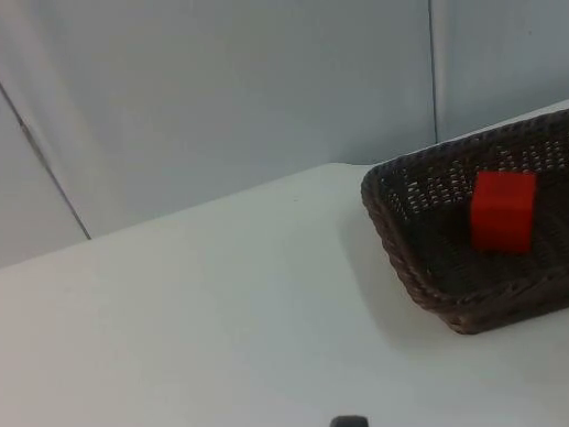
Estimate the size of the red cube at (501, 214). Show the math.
Physical span ≈ 6.8 cm
Opposite edges: (498, 251), (505, 172)
Span in the image = √((505 - 498)² + (251 - 172)²) = 79 px
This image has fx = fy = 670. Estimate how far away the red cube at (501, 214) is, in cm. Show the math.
Distance = focal length × physical span / span in the image = 670 × 6.8 / 79 = 57.7 cm
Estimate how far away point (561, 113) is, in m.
0.63
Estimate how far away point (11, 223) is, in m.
0.67
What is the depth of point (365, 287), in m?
0.61
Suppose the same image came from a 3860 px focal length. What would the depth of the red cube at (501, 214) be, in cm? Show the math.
Distance = focal length × physical span / span in the image = 3860 × 6.8 / 79 = 332.3 cm
